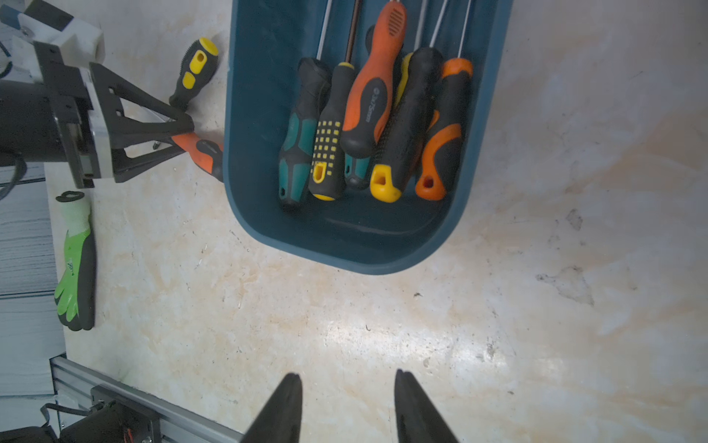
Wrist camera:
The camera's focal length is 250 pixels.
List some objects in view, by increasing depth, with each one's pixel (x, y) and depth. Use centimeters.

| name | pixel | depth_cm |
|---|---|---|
| black and yellow screwdriver | [400, 150] | 14.7 |
| black and yellow screwdriver | [326, 182] | 18.6 |
| teal and black screwdriver | [295, 154] | 19.2 |
| blue plastic bin | [357, 232] | 19.7 |
| green and black glove | [74, 295] | 42.7 |

